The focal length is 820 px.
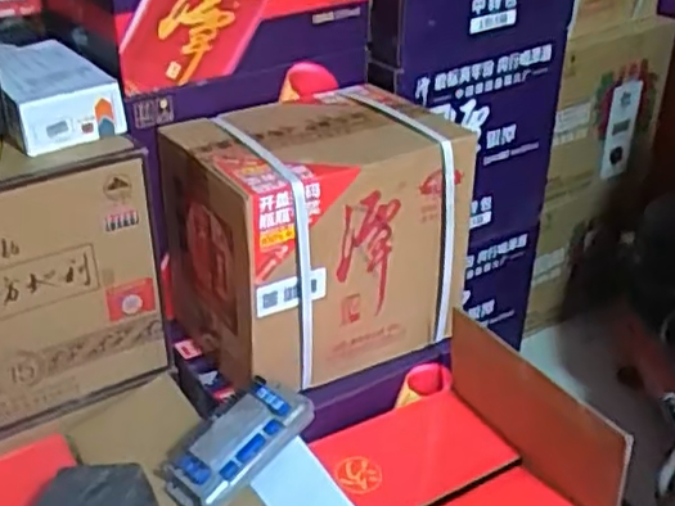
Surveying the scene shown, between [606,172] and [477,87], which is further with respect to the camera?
[606,172]

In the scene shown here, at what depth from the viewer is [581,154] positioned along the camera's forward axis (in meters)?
1.51

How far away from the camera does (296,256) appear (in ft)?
2.91

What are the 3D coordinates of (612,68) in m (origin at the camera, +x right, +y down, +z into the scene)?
(0.482, -0.324, 1.484)

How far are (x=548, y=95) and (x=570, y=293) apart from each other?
483 mm

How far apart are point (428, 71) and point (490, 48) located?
0.12 meters

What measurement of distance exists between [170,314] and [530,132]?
62.9 centimetres

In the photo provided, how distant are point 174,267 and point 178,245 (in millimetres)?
40

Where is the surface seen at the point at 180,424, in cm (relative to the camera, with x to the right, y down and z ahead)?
(-19.6, 21.5, 100.6)

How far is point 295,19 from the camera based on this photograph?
1.01 metres

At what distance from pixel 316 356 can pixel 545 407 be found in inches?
10.48

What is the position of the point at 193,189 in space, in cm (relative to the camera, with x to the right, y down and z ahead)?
(-16.3, -7.2, 91.6)

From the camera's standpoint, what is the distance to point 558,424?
2.975 ft

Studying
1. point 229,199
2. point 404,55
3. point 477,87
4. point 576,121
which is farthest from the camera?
point 576,121

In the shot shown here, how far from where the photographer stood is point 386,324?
1024 millimetres

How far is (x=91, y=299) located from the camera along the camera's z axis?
36.94 inches

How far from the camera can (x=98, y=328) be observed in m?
0.96

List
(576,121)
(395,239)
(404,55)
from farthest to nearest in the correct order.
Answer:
(576,121) > (404,55) > (395,239)

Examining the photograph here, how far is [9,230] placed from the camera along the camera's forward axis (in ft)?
2.72

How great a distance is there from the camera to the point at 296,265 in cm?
88.9

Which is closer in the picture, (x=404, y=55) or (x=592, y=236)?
(x=404, y=55)

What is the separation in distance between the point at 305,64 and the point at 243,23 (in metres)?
0.11

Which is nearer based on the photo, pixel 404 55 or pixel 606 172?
pixel 404 55
